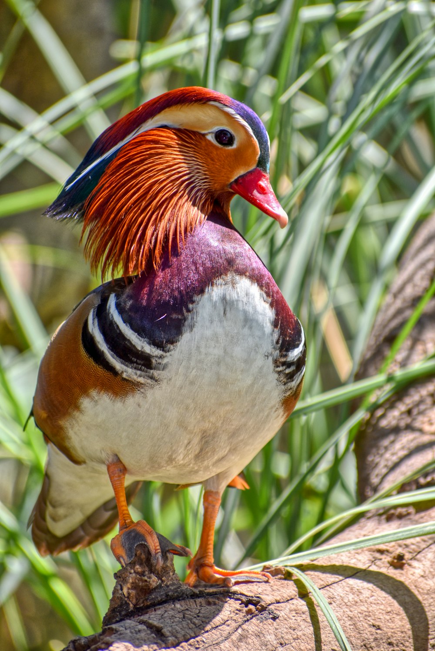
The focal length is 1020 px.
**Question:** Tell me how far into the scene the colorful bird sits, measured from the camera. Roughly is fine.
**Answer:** Maybe 53 cm.

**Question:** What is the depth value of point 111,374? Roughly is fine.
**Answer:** Roughly 54 cm.

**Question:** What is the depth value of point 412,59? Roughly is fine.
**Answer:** Looks like 68 cm.

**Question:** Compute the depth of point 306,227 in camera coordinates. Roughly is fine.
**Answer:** Looks like 71 cm.

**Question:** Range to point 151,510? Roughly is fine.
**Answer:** It's 73 cm away.

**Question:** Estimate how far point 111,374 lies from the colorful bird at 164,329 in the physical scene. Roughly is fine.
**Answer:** Close to 4 cm.

